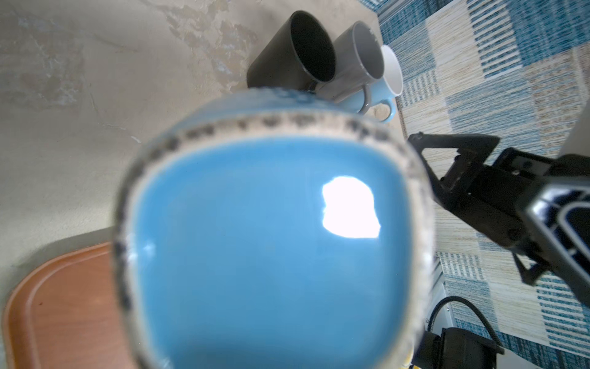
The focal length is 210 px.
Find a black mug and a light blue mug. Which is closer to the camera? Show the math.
Black mug: pixel (296, 62), depth ≈ 22.3 cm
Light blue mug: pixel (386, 89), depth ≈ 33.9 cm
Compare the depths: 22.3 < 33.9
Answer: black mug
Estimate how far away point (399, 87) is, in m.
0.370
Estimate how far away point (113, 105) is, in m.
0.197
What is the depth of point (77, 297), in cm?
16.3
